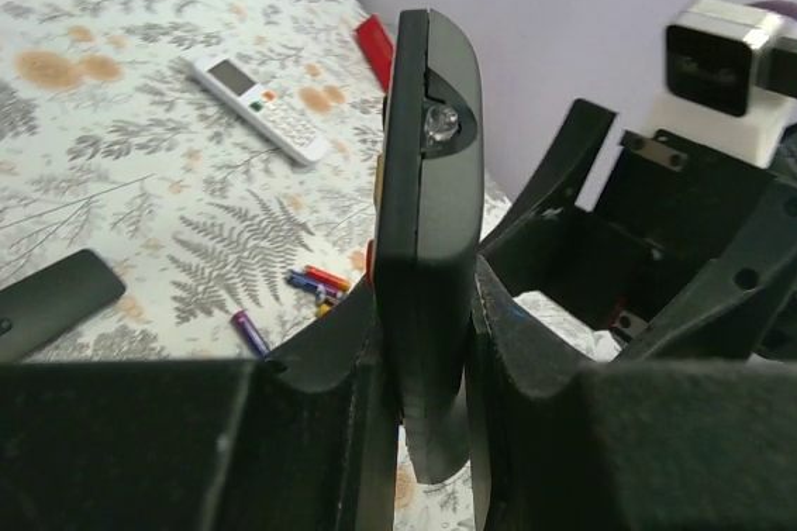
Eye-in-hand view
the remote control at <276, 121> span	13.7 centimeters
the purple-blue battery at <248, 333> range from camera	39.0 centimeters
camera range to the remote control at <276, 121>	52.3 centimeters
